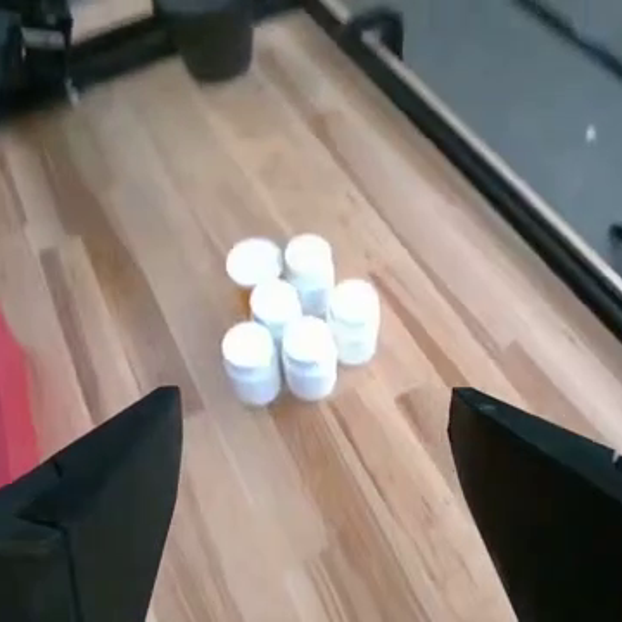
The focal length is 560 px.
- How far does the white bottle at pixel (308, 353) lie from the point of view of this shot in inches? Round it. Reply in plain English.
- The camera sees the white bottle at pixel (308, 353) at a depth of 15 inches.
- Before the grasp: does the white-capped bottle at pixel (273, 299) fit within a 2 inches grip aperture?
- yes
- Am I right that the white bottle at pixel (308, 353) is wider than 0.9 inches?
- yes
